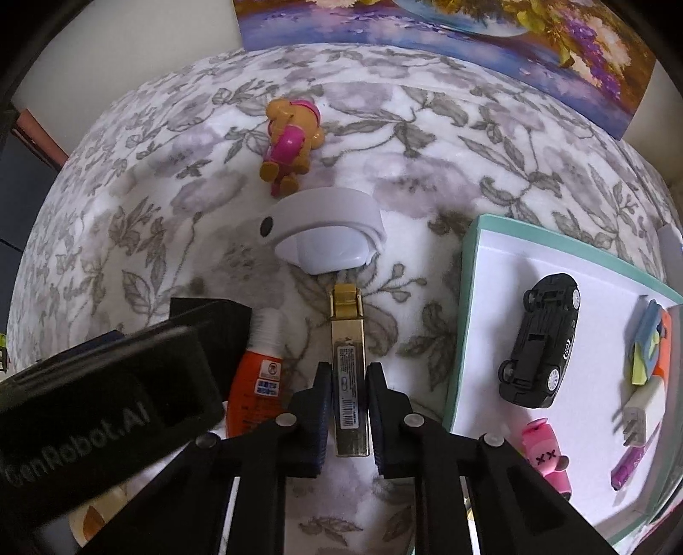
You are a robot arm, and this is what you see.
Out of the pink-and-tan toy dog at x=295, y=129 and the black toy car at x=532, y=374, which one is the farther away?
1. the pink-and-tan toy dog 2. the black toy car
1.

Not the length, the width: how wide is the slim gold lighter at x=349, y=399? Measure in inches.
0.5 in.

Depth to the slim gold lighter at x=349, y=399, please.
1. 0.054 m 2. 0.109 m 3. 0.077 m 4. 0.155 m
2.

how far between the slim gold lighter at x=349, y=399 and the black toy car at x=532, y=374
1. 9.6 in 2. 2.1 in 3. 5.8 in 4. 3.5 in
4.

